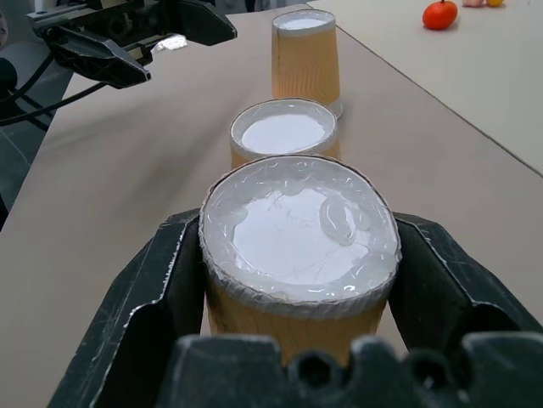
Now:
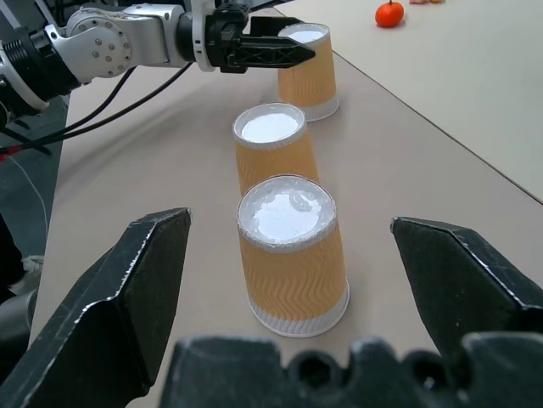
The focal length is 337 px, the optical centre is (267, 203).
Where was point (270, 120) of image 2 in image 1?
[284, 122]
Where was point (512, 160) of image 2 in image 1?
out of view
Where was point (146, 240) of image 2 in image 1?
on the gripper
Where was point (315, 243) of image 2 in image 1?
hidden
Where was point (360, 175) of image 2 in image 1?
[398, 205]
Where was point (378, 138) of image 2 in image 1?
[424, 159]
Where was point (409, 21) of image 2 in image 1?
[462, 24]
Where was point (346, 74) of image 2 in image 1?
[385, 78]
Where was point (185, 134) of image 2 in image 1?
[186, 135]
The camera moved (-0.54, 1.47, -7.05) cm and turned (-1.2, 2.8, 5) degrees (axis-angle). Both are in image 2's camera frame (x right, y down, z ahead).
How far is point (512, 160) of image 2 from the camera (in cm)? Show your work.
Match in image 1: out of view, so can't triangulate
Depth by eye: about 29.4 cm
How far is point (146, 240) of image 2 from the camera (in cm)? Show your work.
Match in image 1: it moves with the camera, so can't triangulate
Depth by eye: about 7.0 cm
